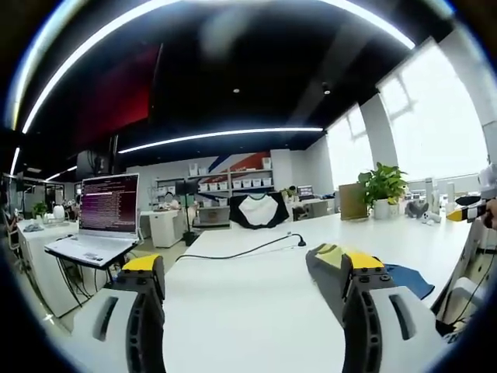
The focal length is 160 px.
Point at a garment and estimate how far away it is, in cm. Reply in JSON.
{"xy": [252, 213], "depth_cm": 129.1}
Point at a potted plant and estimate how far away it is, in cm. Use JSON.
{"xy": [384, 184], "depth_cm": 78.1}
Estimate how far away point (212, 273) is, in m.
0.467
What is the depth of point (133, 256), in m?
2.068
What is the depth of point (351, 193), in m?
1.005
